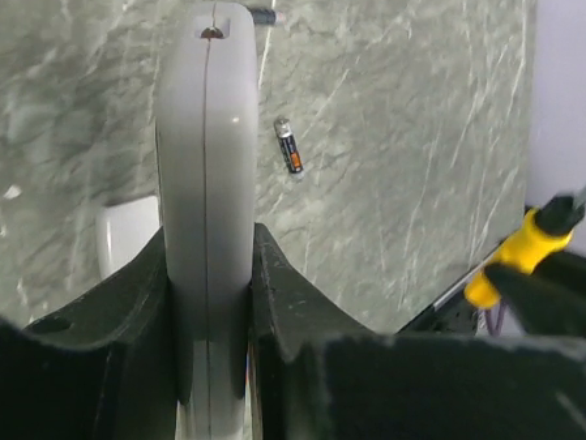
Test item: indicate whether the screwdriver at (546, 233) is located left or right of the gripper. right
